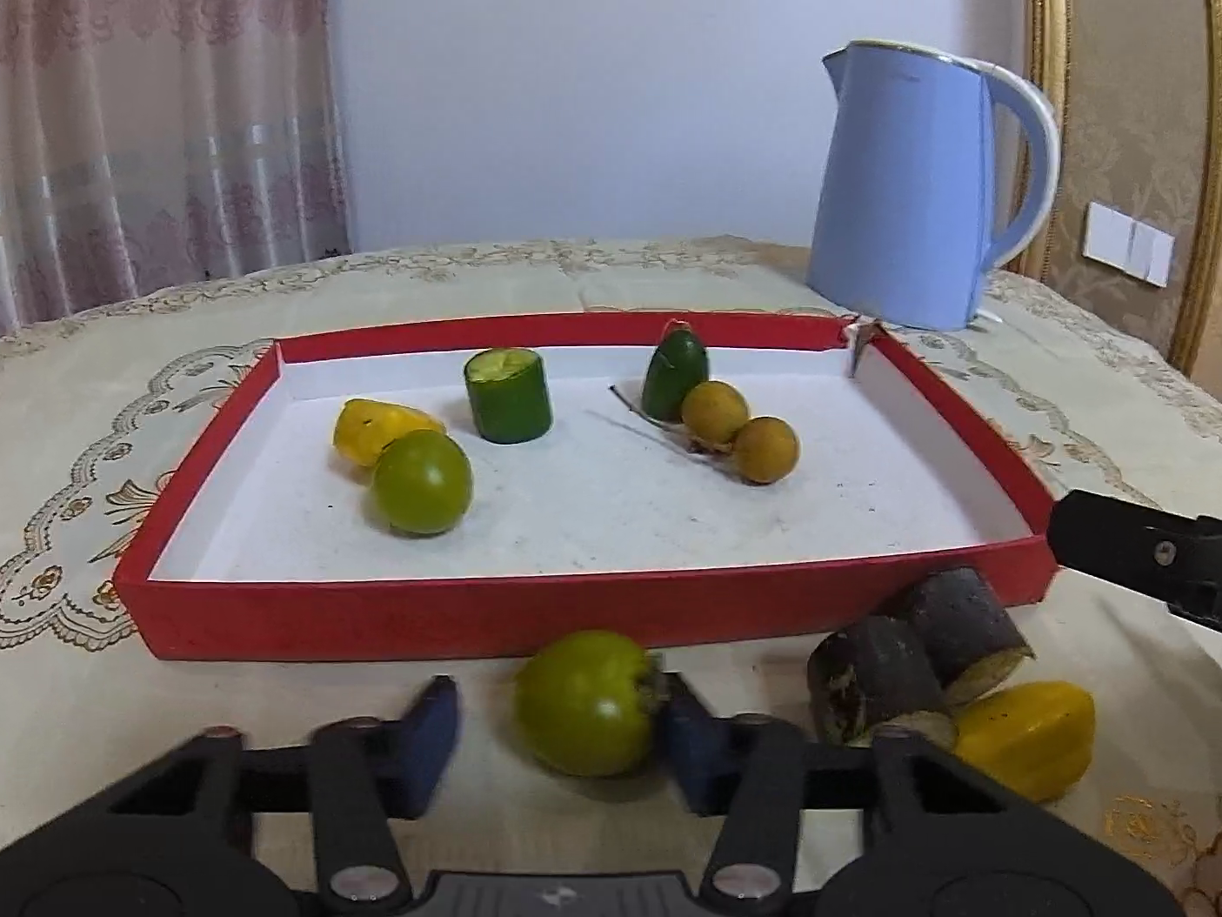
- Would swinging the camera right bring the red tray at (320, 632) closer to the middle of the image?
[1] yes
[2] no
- [2]
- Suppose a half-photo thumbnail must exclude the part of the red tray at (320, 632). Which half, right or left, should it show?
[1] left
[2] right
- [2]
